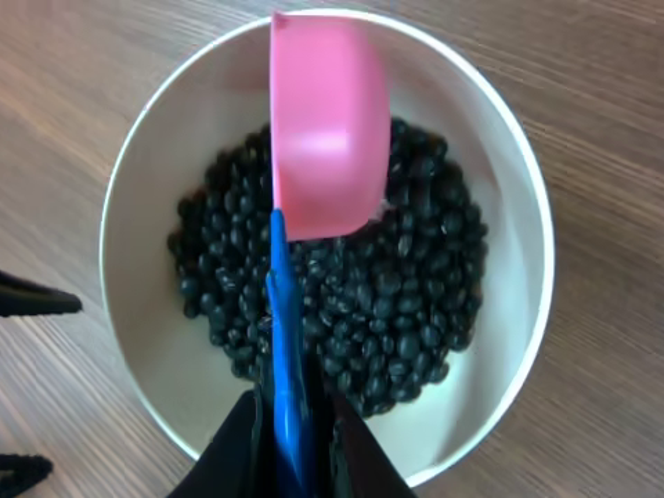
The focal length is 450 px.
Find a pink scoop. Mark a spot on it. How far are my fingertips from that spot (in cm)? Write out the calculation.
Where the fingertips would meet: pixel (296, 412), depth: about 9.5 cm
Pink scoop: pixel (331, 111), depth: about 13.1 cm
Ahead = object depth - fingertip depth = 13.1 - 9.5 = 3.6 cm
Right of the fingertips: about 1.0 cm
Down from the fingertips: about -7.5 cm
Total distance = sqrt(ahead^2 + right^2 + down^2) = sqrt(3.6^2 + 1.0^2 + (-7.5)^2) = 8.4 cm
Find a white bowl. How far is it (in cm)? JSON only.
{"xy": [208, 105], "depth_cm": 19.3}
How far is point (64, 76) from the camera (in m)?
0.351
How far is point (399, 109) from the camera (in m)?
0.181
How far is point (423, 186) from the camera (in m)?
0.180
